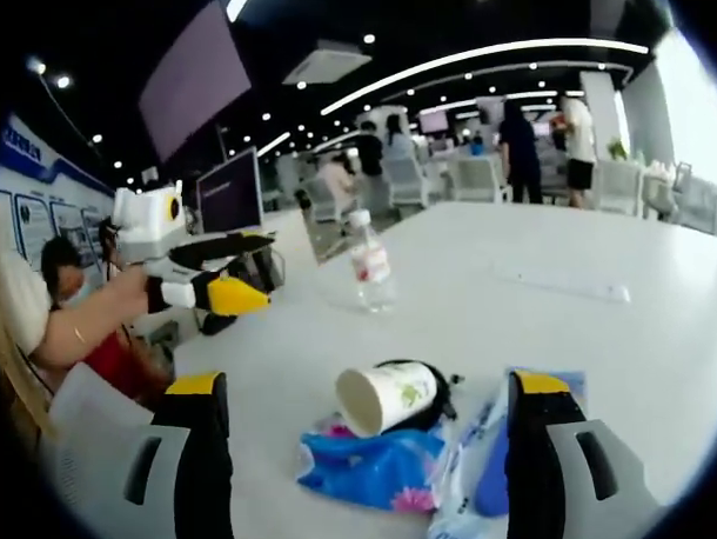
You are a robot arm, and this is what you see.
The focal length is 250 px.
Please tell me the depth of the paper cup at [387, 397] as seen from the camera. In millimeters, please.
Approx. 189 millimeters
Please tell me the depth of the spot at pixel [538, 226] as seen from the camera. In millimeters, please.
Approx. 588 millimeters
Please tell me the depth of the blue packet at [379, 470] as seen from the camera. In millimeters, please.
Approx. 154 millimeters
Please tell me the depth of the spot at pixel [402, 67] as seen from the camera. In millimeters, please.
Approx. 3132 millimeters
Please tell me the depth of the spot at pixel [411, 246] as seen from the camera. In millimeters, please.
Approx. 669 millimeters
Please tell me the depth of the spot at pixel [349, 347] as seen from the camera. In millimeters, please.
Approx. 362 millimeters
